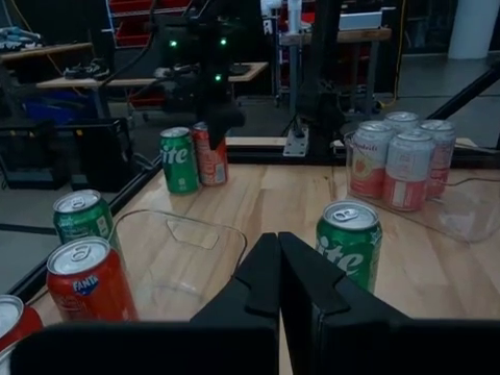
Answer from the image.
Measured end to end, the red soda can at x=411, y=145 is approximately 13 cm.
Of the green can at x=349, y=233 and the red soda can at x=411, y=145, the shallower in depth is the green can.
